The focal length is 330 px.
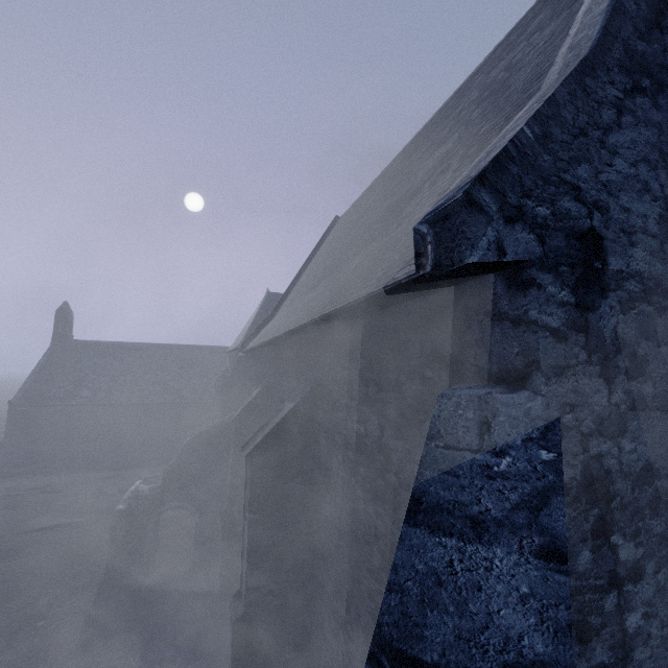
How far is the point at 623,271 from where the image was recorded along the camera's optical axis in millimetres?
2430

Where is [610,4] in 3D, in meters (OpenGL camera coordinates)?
(2.32, 2.77, -2.80)

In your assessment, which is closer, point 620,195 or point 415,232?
point 415,232

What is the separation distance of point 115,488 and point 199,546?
8.52 metres

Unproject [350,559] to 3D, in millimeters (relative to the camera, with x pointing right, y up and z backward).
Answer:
(208, -2902, -4289)

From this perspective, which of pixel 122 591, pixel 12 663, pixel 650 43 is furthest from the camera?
pixel 122 591

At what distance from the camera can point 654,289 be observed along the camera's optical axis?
2559 millimetres

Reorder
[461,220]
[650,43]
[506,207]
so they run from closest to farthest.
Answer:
1. [461,220]
2. [506,207]
3. [650,43]

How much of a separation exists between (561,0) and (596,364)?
6044 millimetres

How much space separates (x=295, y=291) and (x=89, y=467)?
18875mm

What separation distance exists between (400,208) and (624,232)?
386 cm

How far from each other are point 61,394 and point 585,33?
130 feet

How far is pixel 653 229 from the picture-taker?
104 inches

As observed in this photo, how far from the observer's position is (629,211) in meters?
2.54

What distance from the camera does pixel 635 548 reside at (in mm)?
2174

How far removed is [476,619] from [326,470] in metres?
4.16

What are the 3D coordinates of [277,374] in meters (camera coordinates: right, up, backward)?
(-1.55, -1.10, -9.10)

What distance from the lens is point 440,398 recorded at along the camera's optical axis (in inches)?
87.4

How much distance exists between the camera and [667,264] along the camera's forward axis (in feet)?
8.73

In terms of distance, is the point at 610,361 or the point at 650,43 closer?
the point at 610,361

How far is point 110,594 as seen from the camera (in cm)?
918

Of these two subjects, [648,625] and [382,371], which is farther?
[382,371]

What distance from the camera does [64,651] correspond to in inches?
288
